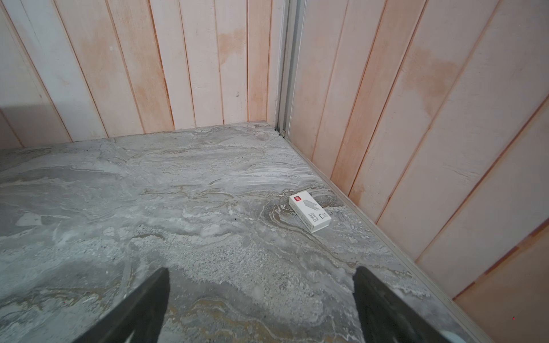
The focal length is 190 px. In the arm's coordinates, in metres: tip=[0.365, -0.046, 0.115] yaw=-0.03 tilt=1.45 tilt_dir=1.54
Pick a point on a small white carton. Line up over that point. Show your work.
Small white carton: at (309, 210)
Spot straight below the gripper: below the picture
Offset right in the picture ≈ 0.069 m
Offset up in the picture ≈ 0.135 m
Picture right, in the arm's axes = (cos(yaw), sin(yaw)) = (cos(-0.03), sin(-0.03)) = (1.000, -0.030)
Picture up, in the arm's axes = (-sin(yaw), cos(yaw)) = (0.030, 1.000)
Move = offset right · picture right + offset up · picture up = 0.069 · (1.000, -0.030) + 0.135 · (0.030, 1.000) = (0.073, 0.133) m
Target = tip + move = (0.365, -0.046) + (0.073, 0.133) = (0.438, 0.087) m
Length of the move = √(0.073² + 0.133²) = 0.152 m
Lined up to begin with (within 0.02 m)? 0.152 ≥ 0.02, so no
